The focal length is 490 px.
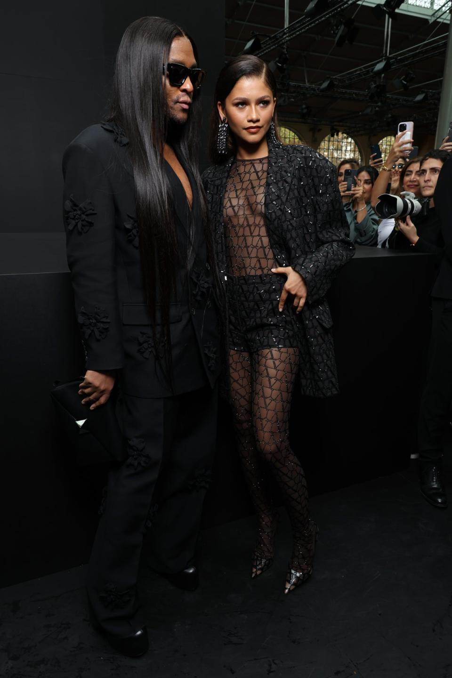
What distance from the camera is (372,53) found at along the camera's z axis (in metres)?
12.2

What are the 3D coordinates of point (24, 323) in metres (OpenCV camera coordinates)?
(-0.62, -0.05, 1.51)

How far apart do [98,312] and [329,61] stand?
1394cm

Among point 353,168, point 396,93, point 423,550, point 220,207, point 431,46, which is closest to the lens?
point 220,207

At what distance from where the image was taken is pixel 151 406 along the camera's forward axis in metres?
1.35

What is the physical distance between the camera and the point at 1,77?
2754 millimetres

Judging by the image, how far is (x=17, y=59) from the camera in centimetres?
272

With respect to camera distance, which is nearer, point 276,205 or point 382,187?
point 276,205

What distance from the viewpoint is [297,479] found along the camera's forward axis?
166 centimetres

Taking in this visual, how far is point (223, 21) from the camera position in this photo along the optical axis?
2.66 metres

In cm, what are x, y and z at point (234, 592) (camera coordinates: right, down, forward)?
(3, 88, 172)

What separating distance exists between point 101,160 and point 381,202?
143 centimetres

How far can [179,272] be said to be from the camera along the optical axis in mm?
1327

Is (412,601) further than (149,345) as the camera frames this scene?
Yes

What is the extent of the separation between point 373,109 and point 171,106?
1535 cm

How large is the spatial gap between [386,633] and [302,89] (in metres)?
13.4

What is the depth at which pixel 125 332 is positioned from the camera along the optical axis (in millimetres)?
1292

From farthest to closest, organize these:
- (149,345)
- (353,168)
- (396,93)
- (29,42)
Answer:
(396,93) → (353,168) → (29,42) → (149,345)

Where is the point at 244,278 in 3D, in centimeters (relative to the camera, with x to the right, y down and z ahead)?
(6, -19, 155)

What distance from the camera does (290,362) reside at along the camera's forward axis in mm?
1576

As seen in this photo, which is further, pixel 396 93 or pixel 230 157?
pixel 396 93

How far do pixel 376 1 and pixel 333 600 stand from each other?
33.0 ft

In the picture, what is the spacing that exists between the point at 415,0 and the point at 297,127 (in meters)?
8.36
